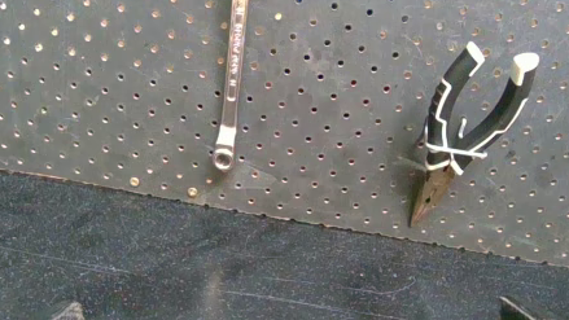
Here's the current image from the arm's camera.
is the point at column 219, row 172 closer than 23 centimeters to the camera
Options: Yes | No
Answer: No
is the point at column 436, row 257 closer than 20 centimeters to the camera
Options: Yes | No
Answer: No
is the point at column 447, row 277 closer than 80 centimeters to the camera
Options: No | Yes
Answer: Yes
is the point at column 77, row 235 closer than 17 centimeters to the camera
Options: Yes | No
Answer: No
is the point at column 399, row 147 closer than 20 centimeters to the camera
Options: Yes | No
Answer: No
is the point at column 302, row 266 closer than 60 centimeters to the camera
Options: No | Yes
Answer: Yes
